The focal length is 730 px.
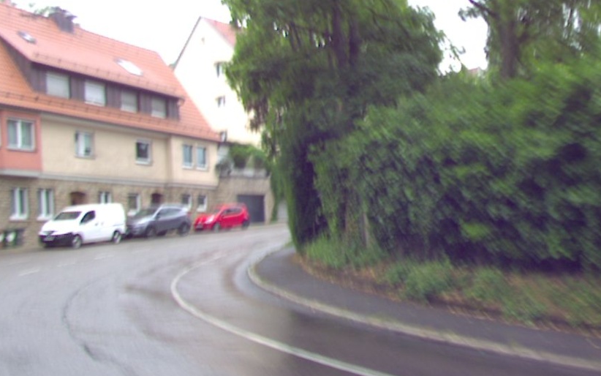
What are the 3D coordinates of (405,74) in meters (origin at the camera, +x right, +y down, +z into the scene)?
(2.27, -2.37, 15.58)

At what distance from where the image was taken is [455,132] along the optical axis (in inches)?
471

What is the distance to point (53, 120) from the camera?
37779 millimetres

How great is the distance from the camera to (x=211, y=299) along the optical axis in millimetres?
14572

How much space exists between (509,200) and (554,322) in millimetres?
2322

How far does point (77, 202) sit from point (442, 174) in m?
30.5

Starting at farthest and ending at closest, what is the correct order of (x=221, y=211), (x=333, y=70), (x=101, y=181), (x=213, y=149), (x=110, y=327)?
(x=213, y=149), (x=221, y=211), (x=101, y=181), (x=333, y=70), (x=110, y=327)

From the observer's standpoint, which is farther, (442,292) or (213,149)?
(213,149)

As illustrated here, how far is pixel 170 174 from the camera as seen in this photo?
44778 millimetres

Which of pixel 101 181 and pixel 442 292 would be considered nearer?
pixel 442 292

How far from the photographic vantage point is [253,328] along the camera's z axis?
10.8 m

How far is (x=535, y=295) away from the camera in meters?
9.99

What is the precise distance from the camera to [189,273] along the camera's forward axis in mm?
20030

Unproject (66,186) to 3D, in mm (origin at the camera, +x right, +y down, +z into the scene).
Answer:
(-11791, -49, 38783)

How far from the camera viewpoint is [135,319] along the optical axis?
12327 millimetres

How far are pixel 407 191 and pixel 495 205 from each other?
2255 millimetres

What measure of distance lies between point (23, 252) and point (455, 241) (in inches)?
1036

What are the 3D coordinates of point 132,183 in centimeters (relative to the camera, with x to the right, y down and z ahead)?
(-940, -21, 4274)

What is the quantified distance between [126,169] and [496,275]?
33.6 meters

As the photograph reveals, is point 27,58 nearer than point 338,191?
No

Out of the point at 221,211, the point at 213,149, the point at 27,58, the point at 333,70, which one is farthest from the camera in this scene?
the point at 213,149

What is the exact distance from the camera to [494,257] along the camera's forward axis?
12.1 meters

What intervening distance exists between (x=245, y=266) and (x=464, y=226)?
33.5 feet
